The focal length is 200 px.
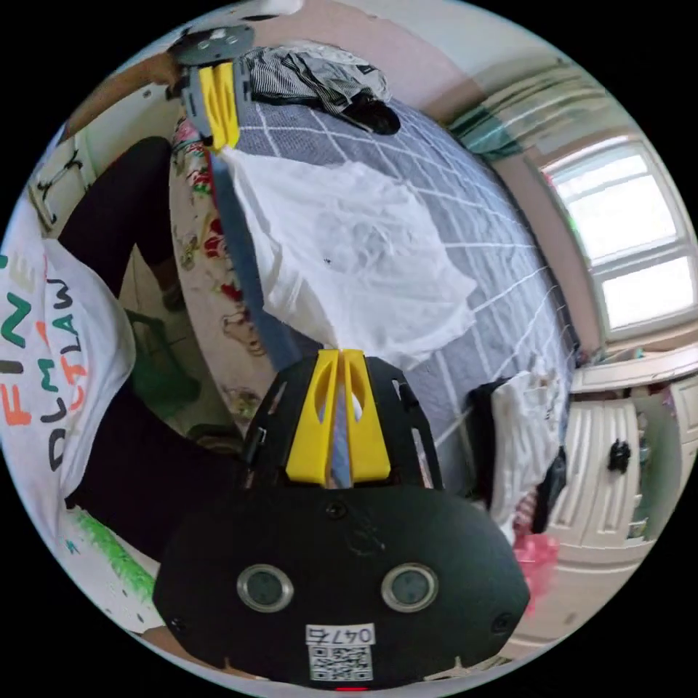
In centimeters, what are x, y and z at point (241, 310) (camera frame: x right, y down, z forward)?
(-12.1, -4.7, 20.4)

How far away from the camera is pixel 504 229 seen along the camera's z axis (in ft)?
2.213

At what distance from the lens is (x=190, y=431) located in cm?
47.1

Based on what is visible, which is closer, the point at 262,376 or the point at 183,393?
the point at 262,376

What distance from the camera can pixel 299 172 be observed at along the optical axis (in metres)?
0.234

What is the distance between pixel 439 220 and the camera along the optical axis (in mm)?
406

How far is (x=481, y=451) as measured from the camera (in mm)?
345

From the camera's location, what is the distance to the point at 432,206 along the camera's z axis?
15.92 inches

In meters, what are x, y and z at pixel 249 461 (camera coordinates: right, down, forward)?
(-0.036, 0.038, 0.061)

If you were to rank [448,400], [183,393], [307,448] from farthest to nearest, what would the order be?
[183,393], [448,400], [307,448]

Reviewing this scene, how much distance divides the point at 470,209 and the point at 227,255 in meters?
0.734

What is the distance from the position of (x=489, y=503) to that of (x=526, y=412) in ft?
0.631

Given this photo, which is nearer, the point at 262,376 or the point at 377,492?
the point at 377,492

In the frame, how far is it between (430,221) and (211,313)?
18.02 inches

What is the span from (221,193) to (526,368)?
82.5cm

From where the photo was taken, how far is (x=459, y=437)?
1.076 ft

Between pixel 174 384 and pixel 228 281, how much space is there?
0.392m

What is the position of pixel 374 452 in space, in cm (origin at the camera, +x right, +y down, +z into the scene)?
(0.8, 3.4, 6.5)

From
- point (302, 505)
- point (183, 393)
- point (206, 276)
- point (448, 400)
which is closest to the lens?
point (302, 505)

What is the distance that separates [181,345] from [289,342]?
52.8cm

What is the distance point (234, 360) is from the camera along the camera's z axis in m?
0.199

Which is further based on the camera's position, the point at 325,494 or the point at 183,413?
the point at 183,413

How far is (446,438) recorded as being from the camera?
0.313 m
